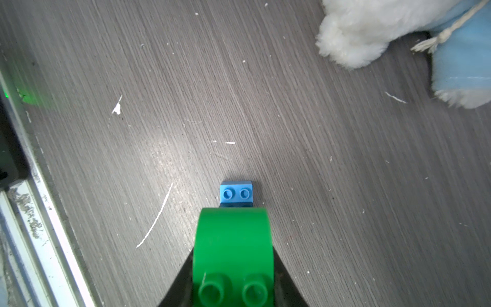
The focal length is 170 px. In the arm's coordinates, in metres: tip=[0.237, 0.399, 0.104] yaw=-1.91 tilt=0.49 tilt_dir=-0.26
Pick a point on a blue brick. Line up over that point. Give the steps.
Blue brick: pixel (236, 193)
Going straight down, the gripper lands at: (237, 252)
Offset right in the image: about -0.004 m
Offset up in the image: about 0.017 m
Image right, in the arm's axes = (cos(yaw), sin(yaw)) = (cos(-1.91), sin(-1.91)) = (-0.333, -0.943)
Image up, in the arm's axes = (-sin(yaw), cos(yaw)) = (0.943, -0.333)
Move = offset right * image right + offset up * image up = -0.004 * (-0.333, -0.943) + 0.017 * (0.943, -0.333) = (0.017, -0.002) m
Target = tip + move = (0.237, 0.399) + (0.017, -0.002) = (0.254, 0.397) m
Length of the move = sqrt(0.017^2 + (-0.002)^2) = 0.017 m
Lined up before the move (within 0.02 m)? 0.017 < 0.02, so yes
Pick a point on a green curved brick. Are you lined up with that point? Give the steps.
Green curved brick: pixel (234, 239)
Going straight down, the gripper lands at: (237, 252)
Offset right in the image: about -0.001 m
Offset up in the image: about 0.017 m
Image right, in the arm's axes = (cos(yaw), sin(yaw)) = (cos(-1.91), sin(-1.91)) = (-0.333, -0.943)
Image up, in the arm's axes = (-sin(yaw), cos(yaw)) = (0.943, -0.333)
Move = offset right * image right + offset up * image up = -0.001 * (-0.333, -0.943) + 0.017 * (0.943, -0.333) = (0.016, -0.005) m
Target = tip + move = (0.237, 0.399) + (0.016, -0.005) = (0.253, 0.394) m
Length of the move = sqrt(0.016^2 + (-0.005)^2) = 0.017 m
Lined up (within 0.02 m)? 0.017 < 0.02, so yes
